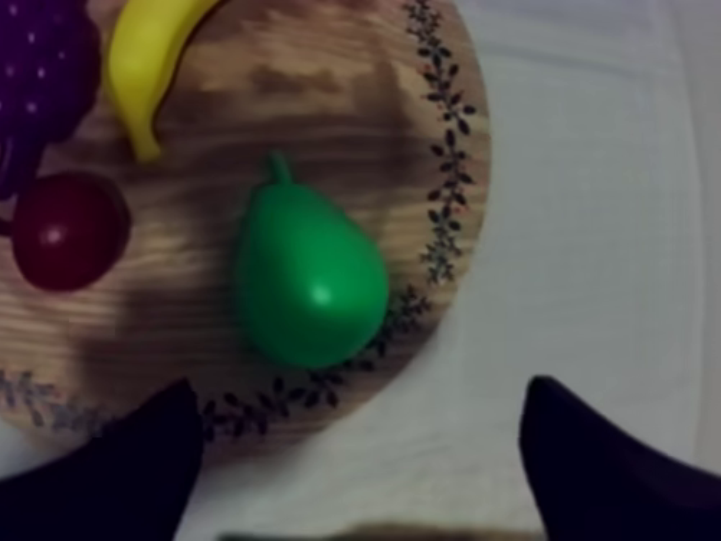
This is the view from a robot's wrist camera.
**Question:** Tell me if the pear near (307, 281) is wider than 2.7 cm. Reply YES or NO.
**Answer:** YES

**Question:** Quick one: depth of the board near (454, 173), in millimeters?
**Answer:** 269 mm, roughly.

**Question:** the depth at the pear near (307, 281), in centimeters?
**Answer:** Approximately 19.8 cm.

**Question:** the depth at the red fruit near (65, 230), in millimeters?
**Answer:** The red fruit near (65, 230) sits about 176 mm away.

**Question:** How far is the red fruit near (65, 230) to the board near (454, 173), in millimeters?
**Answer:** Best guess: 177 mm.

